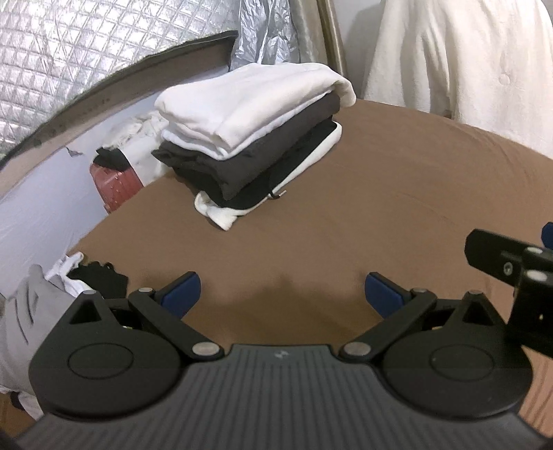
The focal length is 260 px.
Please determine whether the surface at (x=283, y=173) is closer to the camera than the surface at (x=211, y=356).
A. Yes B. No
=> B
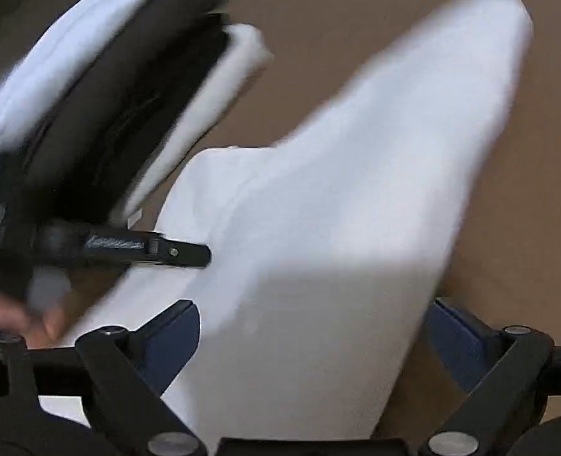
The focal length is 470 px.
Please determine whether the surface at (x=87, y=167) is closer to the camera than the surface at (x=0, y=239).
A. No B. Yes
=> A
